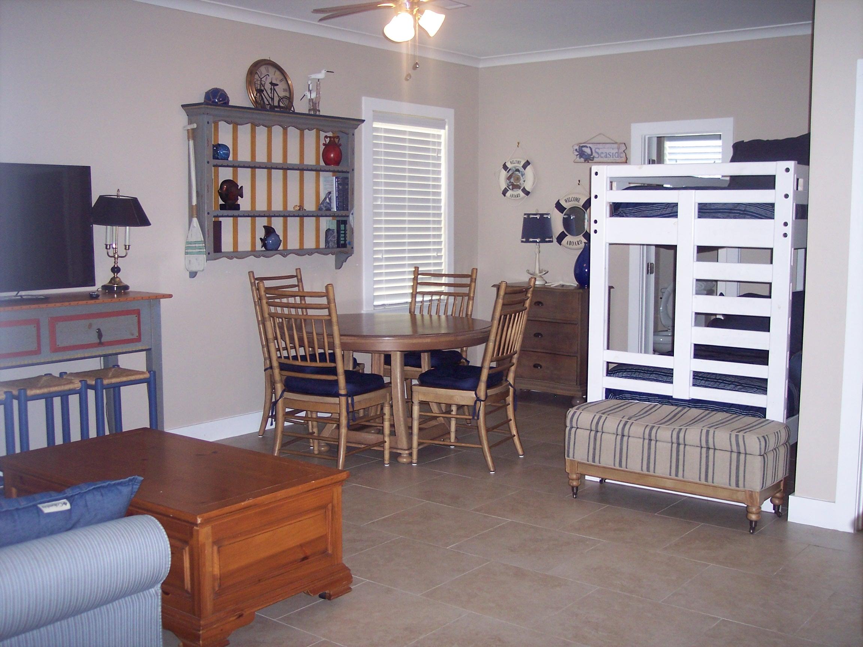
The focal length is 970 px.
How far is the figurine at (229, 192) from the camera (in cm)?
602.0
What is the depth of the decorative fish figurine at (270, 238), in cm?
640.6
